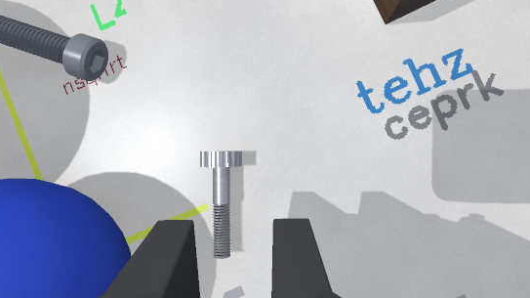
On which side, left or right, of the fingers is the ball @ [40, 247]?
left
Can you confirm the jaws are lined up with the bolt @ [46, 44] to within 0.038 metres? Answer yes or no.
no
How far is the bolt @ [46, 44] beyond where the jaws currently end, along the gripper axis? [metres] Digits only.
0.065
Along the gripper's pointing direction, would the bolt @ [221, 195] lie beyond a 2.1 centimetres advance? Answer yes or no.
yes
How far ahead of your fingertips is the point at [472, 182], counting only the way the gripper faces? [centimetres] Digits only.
4.7
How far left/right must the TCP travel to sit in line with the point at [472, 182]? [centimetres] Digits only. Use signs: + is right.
7.7
